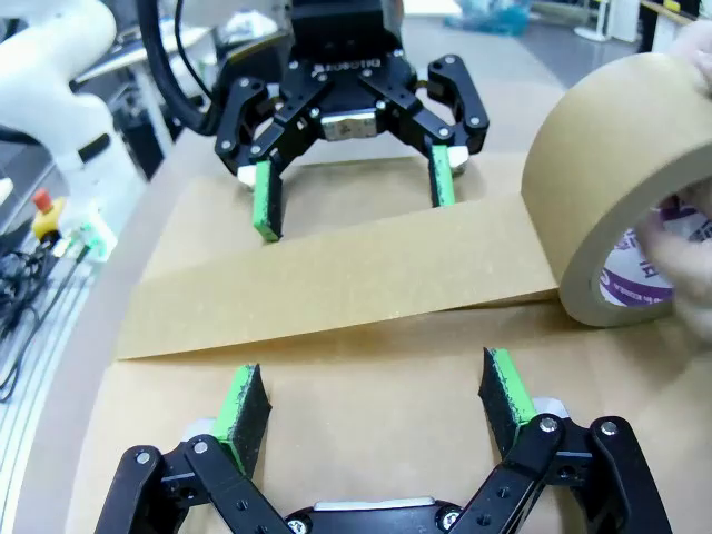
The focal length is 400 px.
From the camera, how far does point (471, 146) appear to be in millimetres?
207

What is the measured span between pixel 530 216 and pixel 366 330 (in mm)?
84

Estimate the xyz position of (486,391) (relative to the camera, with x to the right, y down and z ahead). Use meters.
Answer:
(0.044, 0.039, 0.129)

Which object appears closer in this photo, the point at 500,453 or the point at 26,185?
the point at 500,453

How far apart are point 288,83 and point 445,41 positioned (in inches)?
133.45

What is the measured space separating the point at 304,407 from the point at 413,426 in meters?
0.041

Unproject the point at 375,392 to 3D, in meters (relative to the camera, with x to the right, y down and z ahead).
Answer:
(0.007, 0.043, 0.146)

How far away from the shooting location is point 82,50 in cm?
40.6

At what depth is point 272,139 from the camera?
0.671ft

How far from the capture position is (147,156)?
5.573ft

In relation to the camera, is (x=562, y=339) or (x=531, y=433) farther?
(x=562, y=339)

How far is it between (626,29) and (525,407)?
5.026m

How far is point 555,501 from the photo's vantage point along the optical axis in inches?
4.25

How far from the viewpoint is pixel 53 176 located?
8.193 ft

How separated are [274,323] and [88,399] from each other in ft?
0.760

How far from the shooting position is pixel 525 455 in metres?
0.082

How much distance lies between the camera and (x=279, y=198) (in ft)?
0.703

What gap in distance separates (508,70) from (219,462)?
3.115 metres

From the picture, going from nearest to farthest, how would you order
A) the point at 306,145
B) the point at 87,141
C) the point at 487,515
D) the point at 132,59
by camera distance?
the point at 487,515 < the point at 306,145 < the point at 87,141 < the point at 132,59

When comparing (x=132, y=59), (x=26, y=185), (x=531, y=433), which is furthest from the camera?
(x=26, y=185)

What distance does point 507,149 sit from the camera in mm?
442

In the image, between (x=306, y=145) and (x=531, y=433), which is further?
(x=306, y=145)

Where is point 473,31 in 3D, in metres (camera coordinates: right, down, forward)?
(1.062, -2.217, 3.118)
